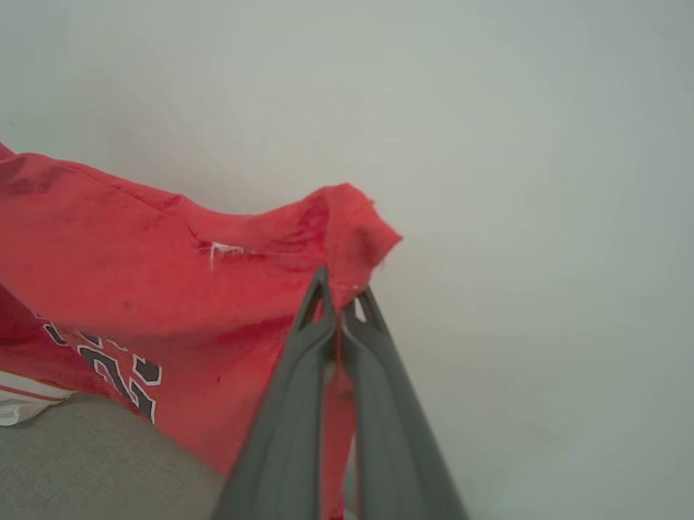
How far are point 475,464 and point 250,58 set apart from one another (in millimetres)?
424

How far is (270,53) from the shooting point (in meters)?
0.254

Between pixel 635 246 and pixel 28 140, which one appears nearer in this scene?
pixel 635 246

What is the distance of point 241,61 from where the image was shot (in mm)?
264

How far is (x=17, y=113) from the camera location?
0.370 m

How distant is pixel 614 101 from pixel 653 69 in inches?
0.90

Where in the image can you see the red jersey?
(114, 261)

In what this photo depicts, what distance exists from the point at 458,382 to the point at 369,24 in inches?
11.56

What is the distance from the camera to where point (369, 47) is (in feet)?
0.762

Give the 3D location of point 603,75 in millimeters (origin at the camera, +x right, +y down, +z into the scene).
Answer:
(146, -105, 199)

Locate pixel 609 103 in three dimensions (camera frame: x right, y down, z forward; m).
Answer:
(0.152, -0.091, 0.204)

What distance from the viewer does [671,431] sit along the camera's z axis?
10.74 inches

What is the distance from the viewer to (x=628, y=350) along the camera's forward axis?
10.21 inches

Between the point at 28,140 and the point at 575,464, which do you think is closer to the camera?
the point at 575,464

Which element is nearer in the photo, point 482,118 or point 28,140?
point 482,118

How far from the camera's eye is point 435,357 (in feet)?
1.048

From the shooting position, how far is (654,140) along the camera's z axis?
20.4 cm

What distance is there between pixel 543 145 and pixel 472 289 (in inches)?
4.47
